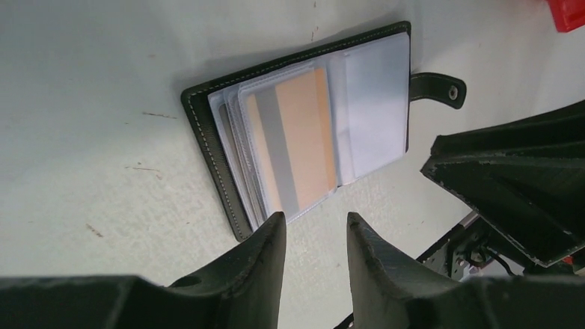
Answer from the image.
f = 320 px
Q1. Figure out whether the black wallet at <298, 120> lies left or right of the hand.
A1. left

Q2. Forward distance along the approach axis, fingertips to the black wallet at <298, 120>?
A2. 6.4 centimeters

